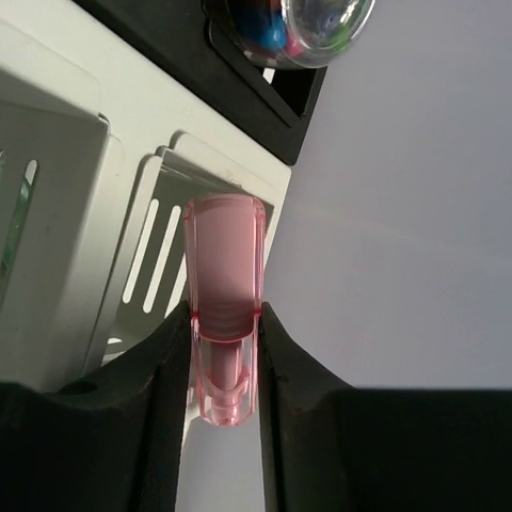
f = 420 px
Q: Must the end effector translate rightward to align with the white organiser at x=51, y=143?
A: No.
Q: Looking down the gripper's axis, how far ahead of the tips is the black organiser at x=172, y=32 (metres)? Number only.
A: 0.019
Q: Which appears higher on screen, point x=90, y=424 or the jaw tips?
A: The jaw tips.
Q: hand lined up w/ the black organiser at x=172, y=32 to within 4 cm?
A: No.
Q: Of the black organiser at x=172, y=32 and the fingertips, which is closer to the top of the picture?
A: The black organiser at x=172, y=32.
